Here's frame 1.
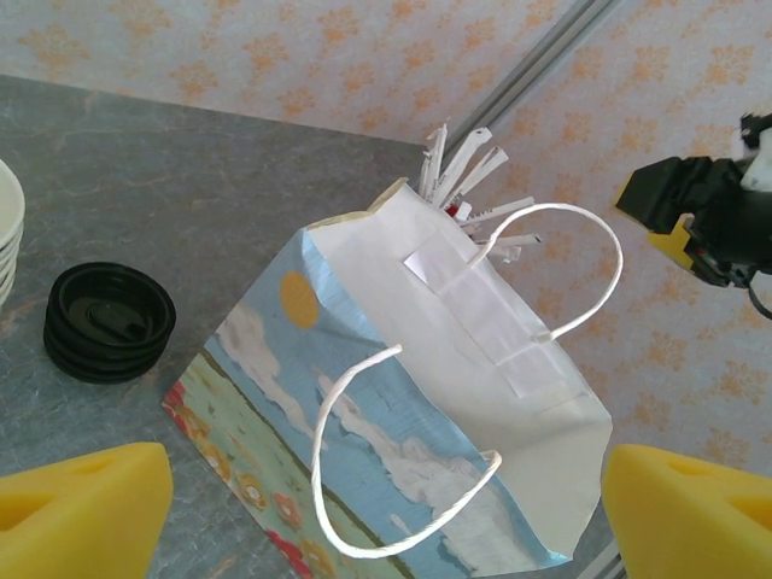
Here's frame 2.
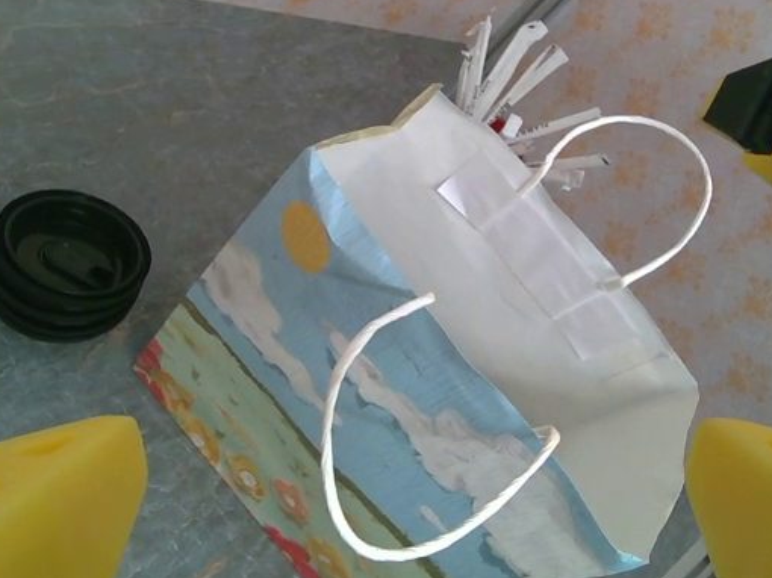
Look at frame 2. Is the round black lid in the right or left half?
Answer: left
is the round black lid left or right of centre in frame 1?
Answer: left
